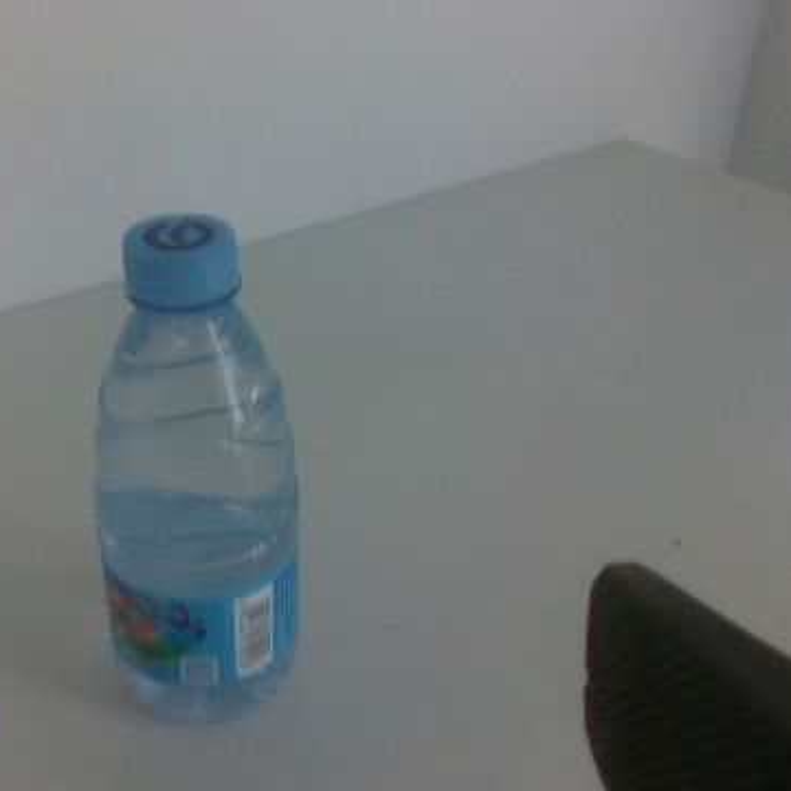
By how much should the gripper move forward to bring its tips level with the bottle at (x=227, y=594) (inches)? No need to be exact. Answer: The bottle at (x=227, y=594) is 7 inches ahead.
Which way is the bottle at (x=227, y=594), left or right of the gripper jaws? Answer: Going by the photo, left.
